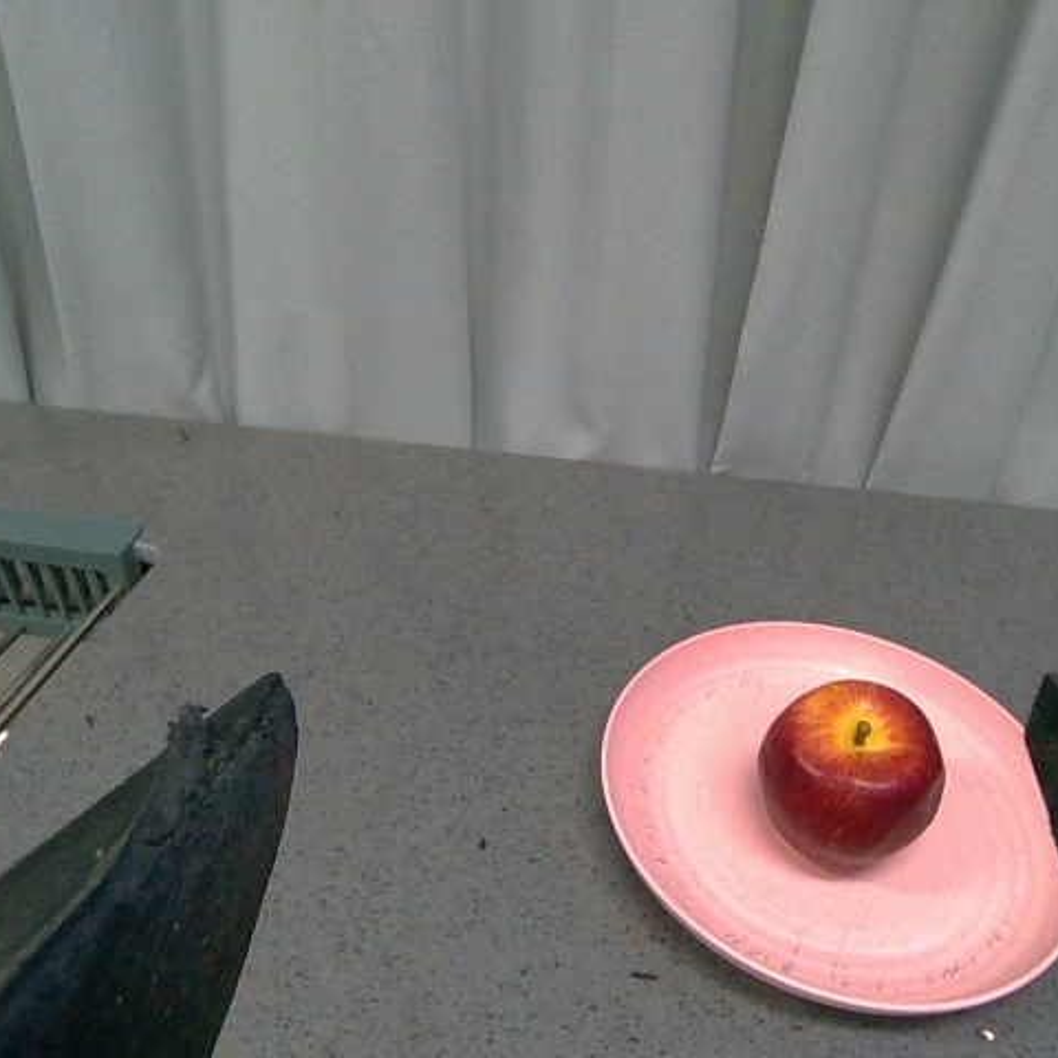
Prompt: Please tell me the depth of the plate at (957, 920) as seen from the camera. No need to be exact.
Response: 39 centimeters

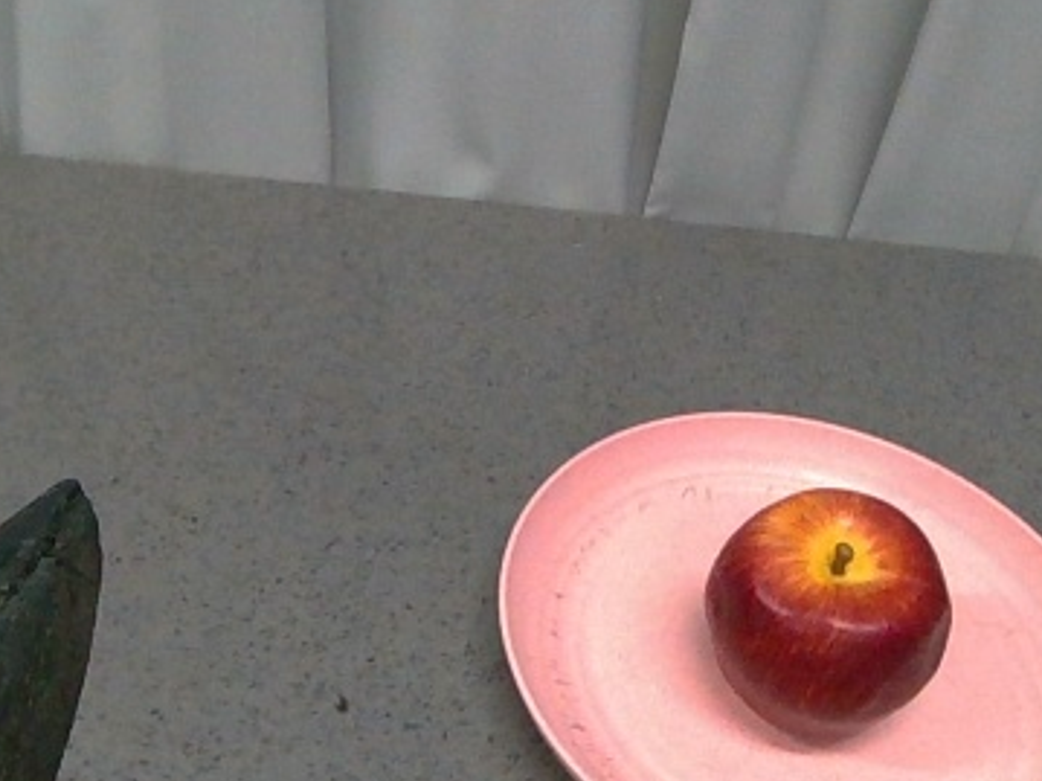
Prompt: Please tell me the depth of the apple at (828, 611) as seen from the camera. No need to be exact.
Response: 37 centimeters

